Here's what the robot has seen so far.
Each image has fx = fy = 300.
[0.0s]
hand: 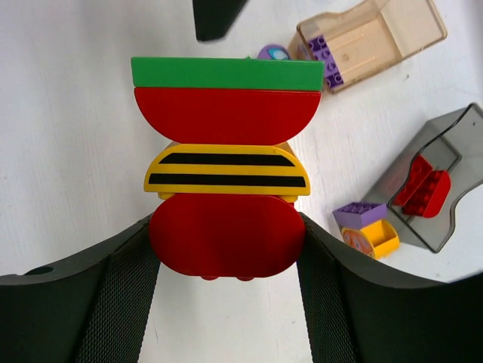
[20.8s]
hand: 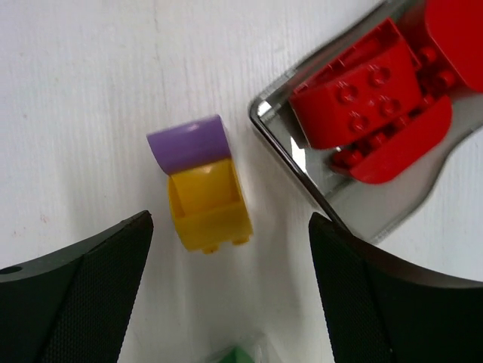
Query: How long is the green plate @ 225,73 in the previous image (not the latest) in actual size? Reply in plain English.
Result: Measured along its longest side, the green plate @ 225,73 in the previous image (not the latest) is about 6.3 centimeters.
